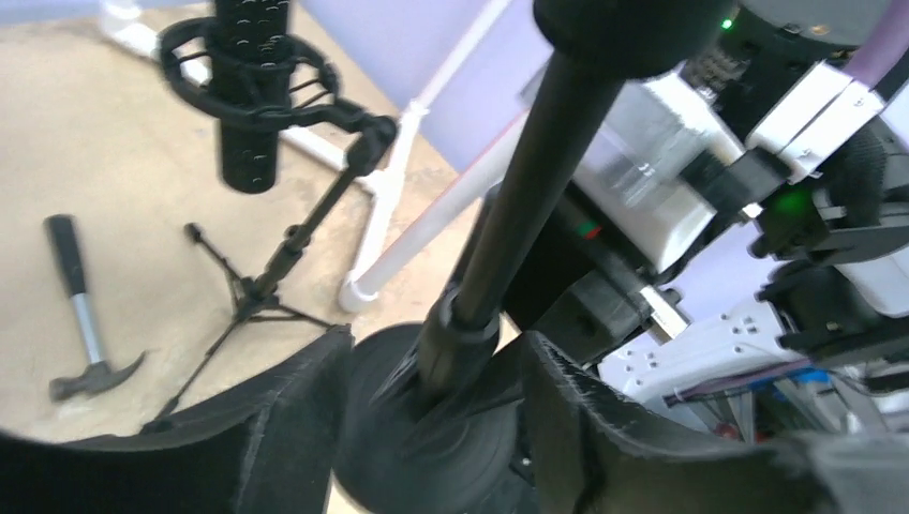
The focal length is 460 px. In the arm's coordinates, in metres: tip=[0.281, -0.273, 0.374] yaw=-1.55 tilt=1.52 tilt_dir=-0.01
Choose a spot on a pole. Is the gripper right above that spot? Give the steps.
Pole: at (515, 214)
Spot straight below the gripper: (436, 336)
Offset right in the picture ≈ -0.022 m, after correcting for the viewing angle (in raw pixels, the point is right of the landing spot)
Offset up in the picture ≈ -0.011 m, after correcting for the viewing angle (in raw pixels, the point is above the landing spot)
Picture right, in the arm's axes = (cos(yaw), sin(yaw)) = (cos(-1.55), sin(-1.55)) = (0.021, -1.000)
Picture up, in the arm's axes = (-sin(yaw), cos(yaw)) = (1.000, 0.021)
Move = offset right * picture right + offset up * picture up = -0.022 * (0.021, -1.000) + (-0.011) * (1.000, 0.021) = (-0.011, 0.022) m
Target = tip + move = (0.281, -0.273) + (-0.011, 0.022) = (0.270, -0.251) m
Length of the move = sqrt((-0.011)^2 + 0.022^2) = 0.025 m
Lined up (within 0.02 m)? 0.025 >= 0.02, so no
